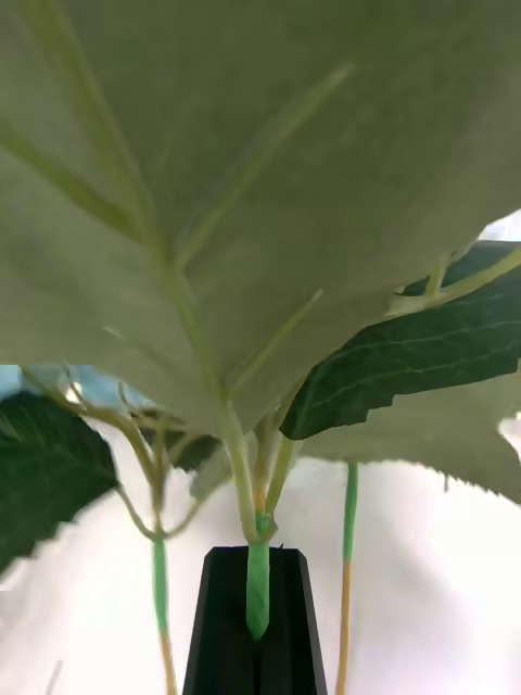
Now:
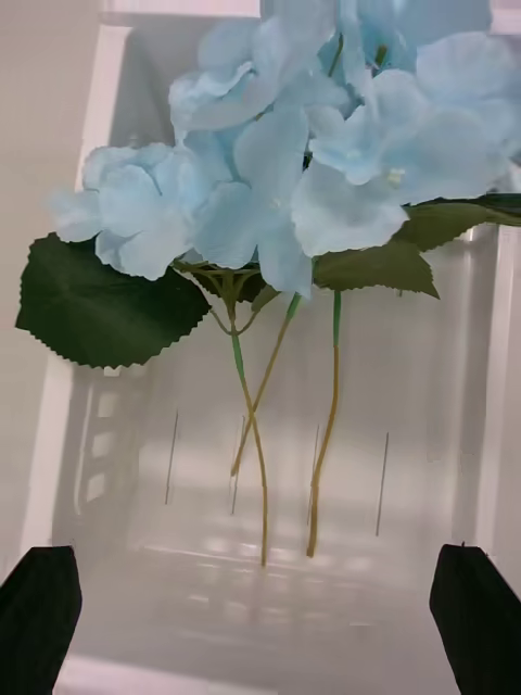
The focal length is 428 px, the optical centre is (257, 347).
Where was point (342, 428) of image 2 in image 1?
out of view
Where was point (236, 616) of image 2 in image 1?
out of view
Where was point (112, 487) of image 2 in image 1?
out of view
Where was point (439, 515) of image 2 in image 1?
out of view
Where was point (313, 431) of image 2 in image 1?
out of view
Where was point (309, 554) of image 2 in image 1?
out of view
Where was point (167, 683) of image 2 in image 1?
out of view
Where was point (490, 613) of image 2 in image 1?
on the gripper
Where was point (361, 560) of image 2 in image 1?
out of view
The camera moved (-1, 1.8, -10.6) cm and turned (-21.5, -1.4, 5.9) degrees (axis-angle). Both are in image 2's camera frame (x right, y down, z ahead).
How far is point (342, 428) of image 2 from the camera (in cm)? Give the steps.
Same point in image 1: out of view, so can't triangulate
Estimated depth ≈ 31.7 cm
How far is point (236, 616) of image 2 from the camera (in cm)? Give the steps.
Same point in image 1: out of view, so can't triangulate
Estimated depth ≈ 25.9 cm
